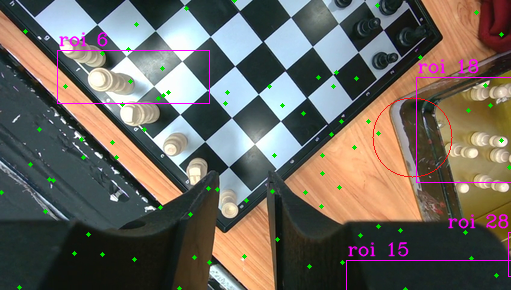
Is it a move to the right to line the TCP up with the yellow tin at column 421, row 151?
Yep
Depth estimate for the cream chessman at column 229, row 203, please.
20.9 cm
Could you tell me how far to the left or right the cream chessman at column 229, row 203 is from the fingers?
Left 1.3 cm
